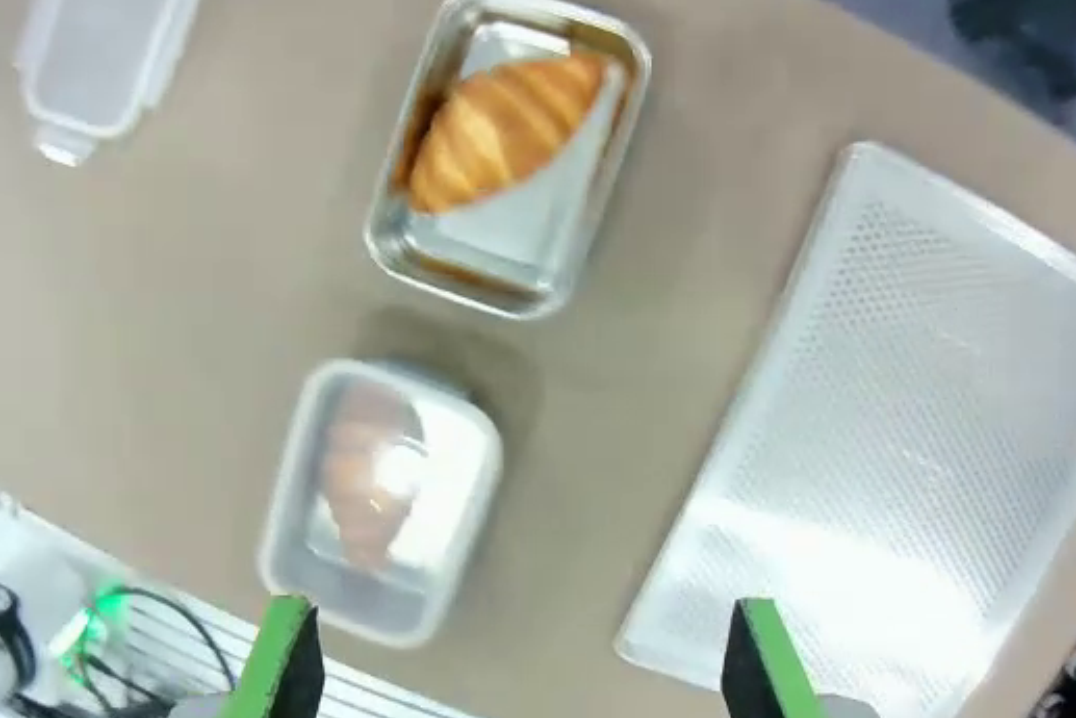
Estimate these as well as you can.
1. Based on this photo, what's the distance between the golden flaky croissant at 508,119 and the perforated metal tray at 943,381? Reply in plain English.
The golden flaky croissant at 508,119 and the perforated metal tray at 943,381 sit about 34 cm from each other.
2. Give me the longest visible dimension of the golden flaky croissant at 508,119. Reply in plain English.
Lengthwise, the golden flaky croissant at 508,119 comes in at around 12 cm.
